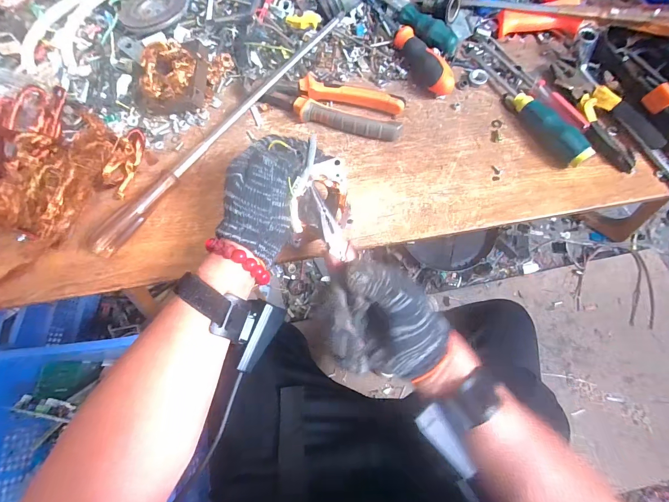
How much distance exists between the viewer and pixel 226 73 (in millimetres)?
421

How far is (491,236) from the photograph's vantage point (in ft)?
3.447

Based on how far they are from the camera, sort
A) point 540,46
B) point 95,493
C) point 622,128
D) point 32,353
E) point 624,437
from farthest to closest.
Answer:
point 624,437, point 32,353, point 540,46, point 622,128, point 95,493

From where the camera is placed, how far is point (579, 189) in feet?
1.199

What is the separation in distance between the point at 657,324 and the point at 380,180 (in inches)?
48.71

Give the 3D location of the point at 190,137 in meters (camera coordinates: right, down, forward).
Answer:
(-0.178, -0.140, 0.396)

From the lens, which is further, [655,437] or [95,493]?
[655,437]

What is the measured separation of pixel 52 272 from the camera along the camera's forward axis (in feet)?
1.142

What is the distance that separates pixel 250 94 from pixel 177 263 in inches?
8.66

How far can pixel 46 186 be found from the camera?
346 millimetres

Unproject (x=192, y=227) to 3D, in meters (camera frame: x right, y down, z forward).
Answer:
(-0.160, -0.026, 0.360)

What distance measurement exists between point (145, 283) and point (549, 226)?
1.272m

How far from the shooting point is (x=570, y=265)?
42.92 inches

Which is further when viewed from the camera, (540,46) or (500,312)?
(500,312)

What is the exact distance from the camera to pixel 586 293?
104.9 cm

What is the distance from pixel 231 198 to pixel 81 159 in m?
0.193

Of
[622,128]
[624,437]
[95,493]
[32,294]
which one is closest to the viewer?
[95,493]

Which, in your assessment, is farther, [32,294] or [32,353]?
[32,353]

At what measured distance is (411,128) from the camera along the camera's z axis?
15.49 inches

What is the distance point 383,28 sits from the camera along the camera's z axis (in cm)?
43.4

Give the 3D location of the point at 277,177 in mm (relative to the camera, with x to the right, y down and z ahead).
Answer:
(-48, -63, 272)

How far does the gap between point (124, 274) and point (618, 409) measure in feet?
4.263

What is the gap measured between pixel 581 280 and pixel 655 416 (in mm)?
426
